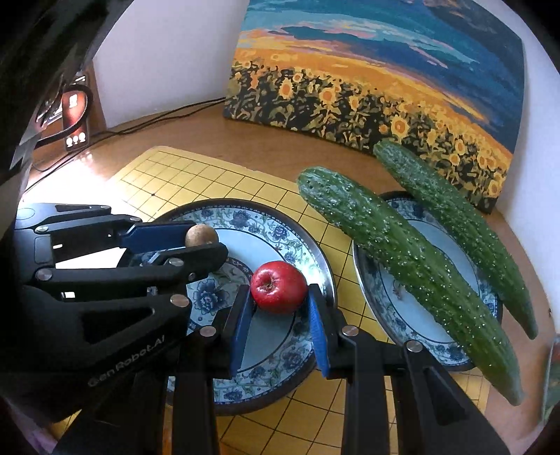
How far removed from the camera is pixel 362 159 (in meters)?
0.268

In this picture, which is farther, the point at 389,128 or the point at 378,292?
the point at 389,128

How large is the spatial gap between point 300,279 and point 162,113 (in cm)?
44.3

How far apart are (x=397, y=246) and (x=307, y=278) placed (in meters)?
0.061

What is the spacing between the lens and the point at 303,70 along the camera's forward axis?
0.245 m

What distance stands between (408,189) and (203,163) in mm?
218

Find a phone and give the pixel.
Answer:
[75, 116]

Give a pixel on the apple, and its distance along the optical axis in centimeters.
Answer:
(279,286), 10.7 centimeters

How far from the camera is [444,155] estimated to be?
23.3 cm

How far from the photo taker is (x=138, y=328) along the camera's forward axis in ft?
0.162

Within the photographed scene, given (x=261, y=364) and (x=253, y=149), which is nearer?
(x=261, y=364)

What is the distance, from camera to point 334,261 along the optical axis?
0.517ft

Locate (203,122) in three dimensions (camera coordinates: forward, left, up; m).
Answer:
(0.310, 0.128, 0.188)

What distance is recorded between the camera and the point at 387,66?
7.99 inches

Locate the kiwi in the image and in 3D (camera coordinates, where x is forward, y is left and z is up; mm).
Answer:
(201,235), at (133, 51, 0)

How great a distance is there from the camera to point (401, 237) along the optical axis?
0.110 meters

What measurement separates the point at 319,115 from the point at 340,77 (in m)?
0.068

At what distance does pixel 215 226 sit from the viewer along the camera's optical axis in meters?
0.162

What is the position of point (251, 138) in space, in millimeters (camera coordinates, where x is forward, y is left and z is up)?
(277, 41, 135)
